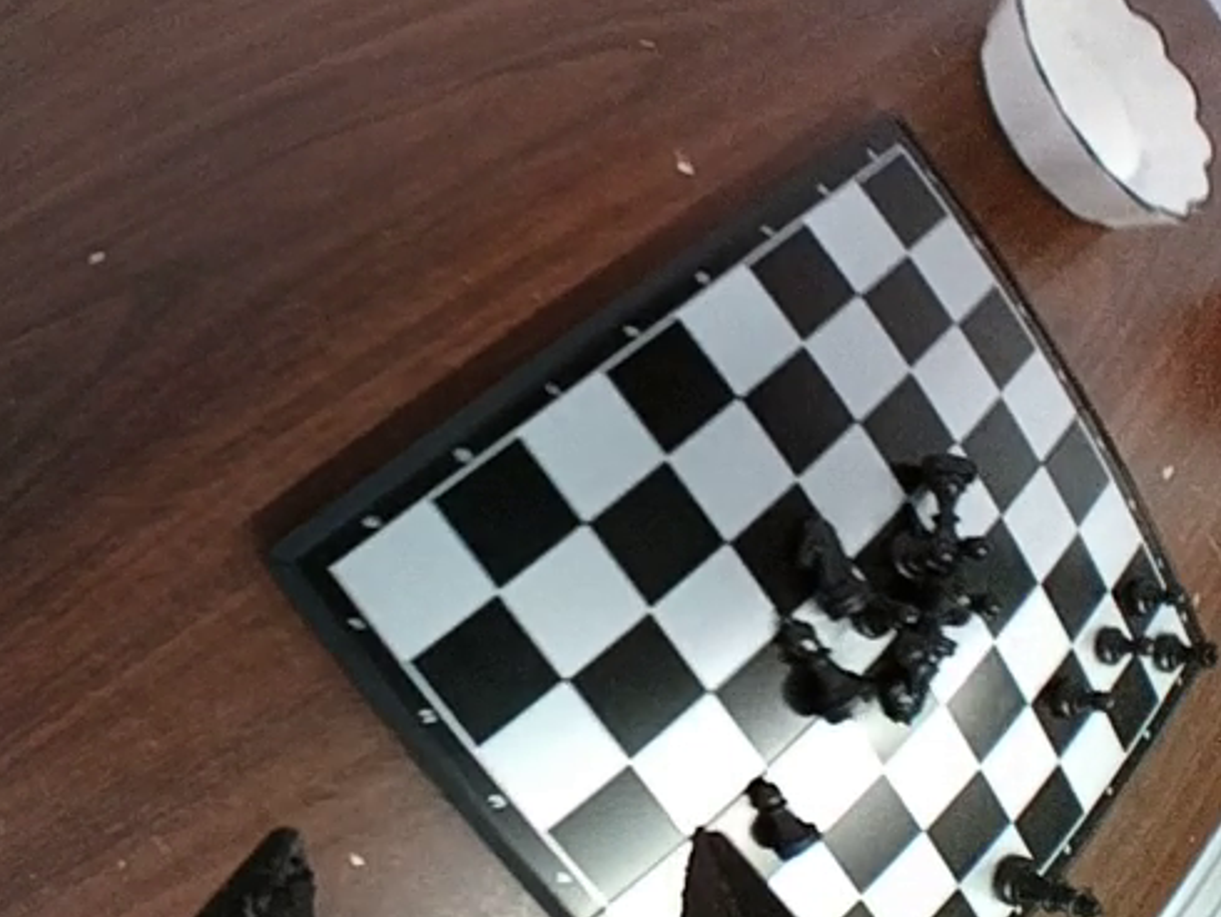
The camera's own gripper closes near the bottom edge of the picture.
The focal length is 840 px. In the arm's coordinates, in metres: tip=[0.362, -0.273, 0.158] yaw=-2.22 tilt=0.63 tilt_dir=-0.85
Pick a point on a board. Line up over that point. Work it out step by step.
Board: at (554, 589)
Going straight down, the gripper lands at: (429, 724)
Gap right in the picture ≈ 0.034 m
Gap up in the picture ≈ 0.037 m
Picture right, in the arm's axes = (cos(yaw), sin(yaw)) = (cos(-2.22), sin(-2.22)) = (-0.605, -0.797)
Picture up, in the arm's axes = (-sin(yaw), cos(yaw)) = (0.797, -0.605)
Move = gap right × picture right + gap up × picture up = 0.034 × (-0.605, -0.797) + 0.037 × (0.797, -0.605) = (0.009, -0.049) m
New position = tip + move = (0.362, -0.273) + (0.009, -0.049) = (0.371, -0.322) m
Length of the move = √(0.009² + (-0.049)²) = 0.050 m
Lined up before the move (within 0.02 m)? 0.050 ≥ 0.02, so no
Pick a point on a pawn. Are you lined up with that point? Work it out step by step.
Pawn: at (781, 831)
Going straight down, the gripper lands at: (429, 724)
Gap right in the picture ≈ 0.106 m
Gap up in the picture ≈ -0.040 m
Picture right, in the arm's axes = (cos(yaw), sin(yaw)) = (cos(-2.22), sin(-2.22)) = (-0.605, -0.797)
Picture up, in the arm's axes = (-sin(yaw), cos(yaw)) = (0.797, -0.605)
Move = gap right × picture right + gap up × picture up = 0.106 × (-0.605, -0.797) + (-0.040) × (0.797, -0.605) = (-0.096, -0.060) m
New position = tip + move = (0.362, -0.273) + (-0.096, -0.060) = (0.266, -0.333) m
Length of the move = √((-0.096)² + (-0.060)²) = 0.113 m
Lined up (within 0.02 m)? 0.113 ≥ 0.02, so no
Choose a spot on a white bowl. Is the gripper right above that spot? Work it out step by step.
White bowl: at (1092, 100)
Going straight down, the gripper lands at: (429, 724)
Gap right in the picture ≈ 0.326 m
Gap up in the picture ≈ 0.265 m
Picture right, in the arm's axes = (cos(yaw), sin(yaw)) = (cos(-2.22), sin(-2.22)) = (-0.605, -0.797)
Picture up, in the arm's axes = (-sin(yaw), cos(yaw)) = (0.797, -0.605)
Move = gap right × picture right + gap up × picture up = 0.326 × (-0.605, -0.797) + 0.265 × (0.797, -0.605) = (0.014, -0.420) m
New position = tip + move = (0.362, -0.273) + (0.014, -0.420) = (0.376, -0.693) m
Length of the move = √(0.014² + (-0.420)²) = 0.420 m
Lined up (within 0.02 m)? 0.420 ≥ 0.02, so no
